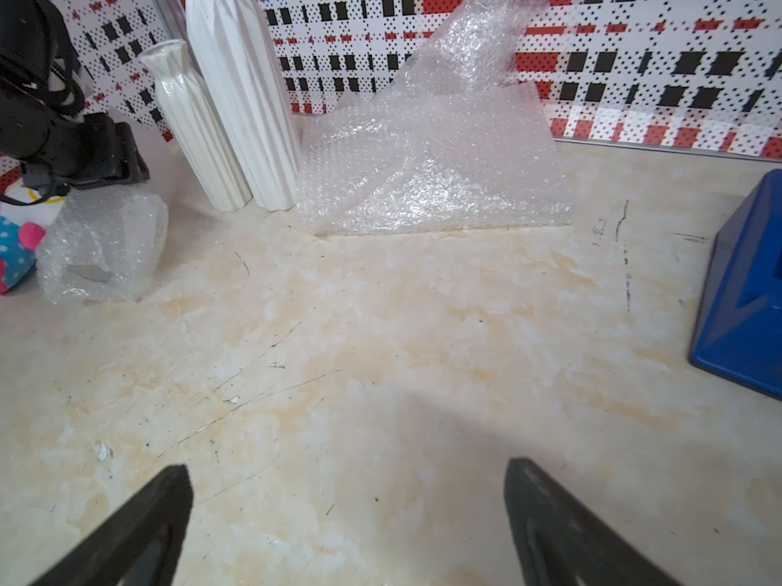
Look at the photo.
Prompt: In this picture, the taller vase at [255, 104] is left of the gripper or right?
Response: left

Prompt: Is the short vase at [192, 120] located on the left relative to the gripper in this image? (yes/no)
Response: yes

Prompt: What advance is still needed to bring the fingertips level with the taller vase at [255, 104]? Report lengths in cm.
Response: 34.8 centimeters

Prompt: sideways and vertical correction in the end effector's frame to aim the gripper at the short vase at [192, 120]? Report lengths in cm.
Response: left: 17.8 centimeters; up: 8.4 centimeters

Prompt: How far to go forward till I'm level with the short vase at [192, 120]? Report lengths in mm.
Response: 369 millimeters

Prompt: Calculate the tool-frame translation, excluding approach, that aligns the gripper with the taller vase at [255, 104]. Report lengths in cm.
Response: left: 9.9 centimeters; up: 9.9 centimeters

